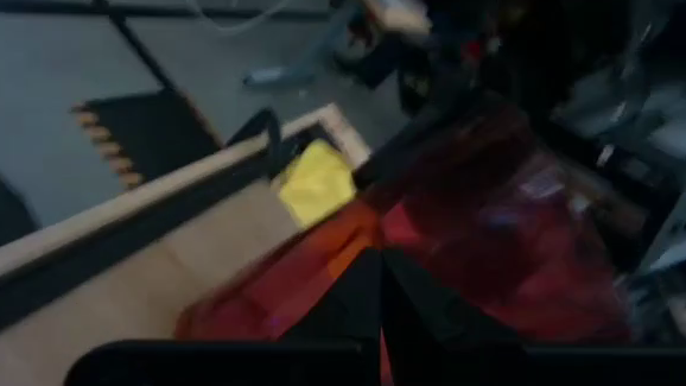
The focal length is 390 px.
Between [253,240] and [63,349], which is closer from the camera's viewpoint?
[63,349]

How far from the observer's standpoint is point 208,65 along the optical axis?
7.513ft

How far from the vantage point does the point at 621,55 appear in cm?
16.6

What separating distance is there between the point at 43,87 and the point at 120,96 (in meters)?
0.302

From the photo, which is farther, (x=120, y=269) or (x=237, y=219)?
(x=237, y=219)

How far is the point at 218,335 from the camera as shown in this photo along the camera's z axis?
0.495ft

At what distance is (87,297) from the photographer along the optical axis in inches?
6.46

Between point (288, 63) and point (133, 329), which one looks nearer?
point (133, 329)

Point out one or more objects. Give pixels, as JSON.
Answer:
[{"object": "tumbler", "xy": [502, 232]}]

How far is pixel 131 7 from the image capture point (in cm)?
206.7

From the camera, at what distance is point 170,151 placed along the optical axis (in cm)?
175.7

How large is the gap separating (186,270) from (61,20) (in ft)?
6.761

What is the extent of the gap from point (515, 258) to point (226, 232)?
0.162 m

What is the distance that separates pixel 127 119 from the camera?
1.686 meters

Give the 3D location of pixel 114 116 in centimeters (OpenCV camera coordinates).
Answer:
(-97.4, -32.4, 165.0)

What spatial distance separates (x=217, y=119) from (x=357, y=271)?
2176 millimetres

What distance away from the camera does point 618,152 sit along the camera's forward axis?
0.524 ft

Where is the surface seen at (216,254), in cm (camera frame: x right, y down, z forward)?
(-7.1, 3.5, 21.6)
